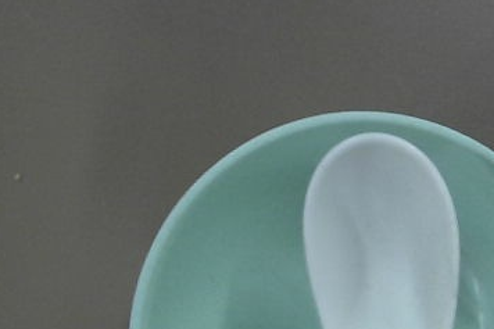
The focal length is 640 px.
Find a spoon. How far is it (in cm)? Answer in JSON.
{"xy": [380, 283], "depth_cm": 16.4}
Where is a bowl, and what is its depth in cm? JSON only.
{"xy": [182, 326], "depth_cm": 20.4}
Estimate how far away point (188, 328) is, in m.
0.205
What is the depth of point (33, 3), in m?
0.260
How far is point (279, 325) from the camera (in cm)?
22.6
